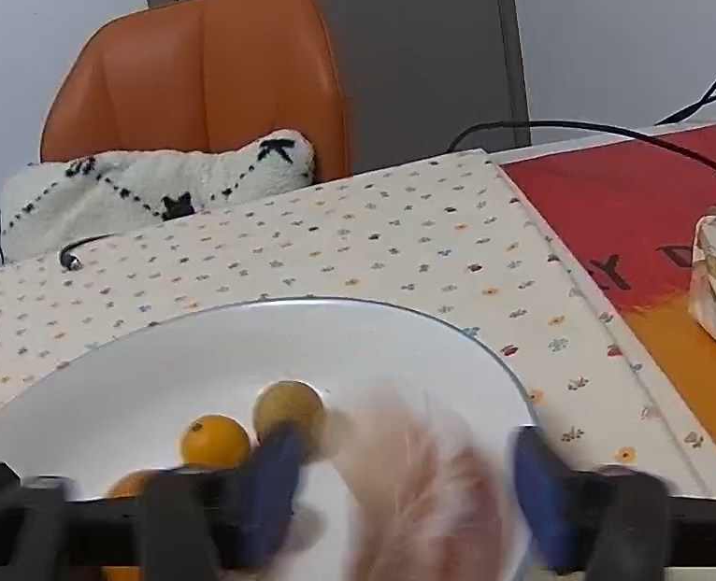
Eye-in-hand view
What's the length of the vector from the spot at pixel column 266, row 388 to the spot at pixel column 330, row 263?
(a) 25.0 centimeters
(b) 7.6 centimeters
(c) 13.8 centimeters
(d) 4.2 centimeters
c
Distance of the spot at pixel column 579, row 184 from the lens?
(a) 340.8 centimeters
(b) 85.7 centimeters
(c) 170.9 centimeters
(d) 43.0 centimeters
d
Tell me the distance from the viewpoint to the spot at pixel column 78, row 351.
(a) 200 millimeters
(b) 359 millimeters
b
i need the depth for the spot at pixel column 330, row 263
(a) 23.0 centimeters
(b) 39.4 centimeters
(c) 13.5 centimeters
b
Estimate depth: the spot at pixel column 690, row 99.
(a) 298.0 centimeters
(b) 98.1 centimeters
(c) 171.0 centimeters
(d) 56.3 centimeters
b
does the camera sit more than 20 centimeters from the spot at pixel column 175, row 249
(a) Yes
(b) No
a
